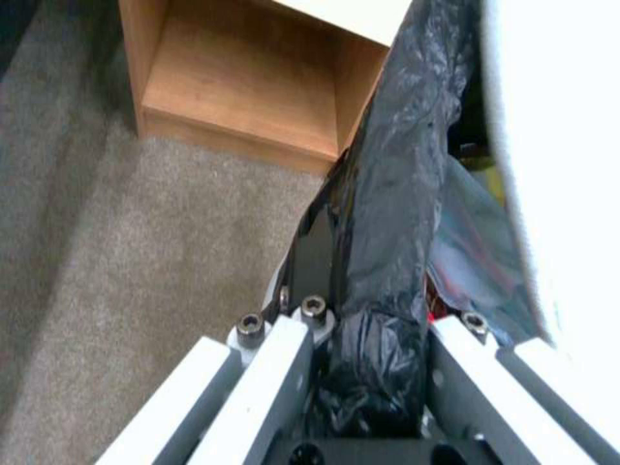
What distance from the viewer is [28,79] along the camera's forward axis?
558mm

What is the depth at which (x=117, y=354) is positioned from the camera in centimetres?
45.7

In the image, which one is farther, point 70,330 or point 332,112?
point 332,112

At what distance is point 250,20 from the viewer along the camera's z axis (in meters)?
0.700

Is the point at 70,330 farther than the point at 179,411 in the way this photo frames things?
Yes

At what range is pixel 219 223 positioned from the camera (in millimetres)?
582

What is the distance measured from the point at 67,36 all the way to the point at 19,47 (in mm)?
78

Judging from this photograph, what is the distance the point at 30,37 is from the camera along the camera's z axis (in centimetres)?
58.8

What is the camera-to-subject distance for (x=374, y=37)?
45.5 centimetres

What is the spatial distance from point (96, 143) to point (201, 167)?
180 millimetres

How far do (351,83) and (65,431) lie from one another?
0.611 meters

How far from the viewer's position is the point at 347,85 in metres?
0.634

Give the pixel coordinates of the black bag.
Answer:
(382, 258)

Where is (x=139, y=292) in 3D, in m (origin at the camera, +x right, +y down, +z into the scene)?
(-0.268, 0.072, 0.496)

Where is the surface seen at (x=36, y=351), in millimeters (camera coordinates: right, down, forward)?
(-373, 123, 427)

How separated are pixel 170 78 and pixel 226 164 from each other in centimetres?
15.3

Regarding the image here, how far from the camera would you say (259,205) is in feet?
2.042

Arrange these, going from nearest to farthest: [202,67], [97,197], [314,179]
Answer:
[97,197], [202,67], [314,179]
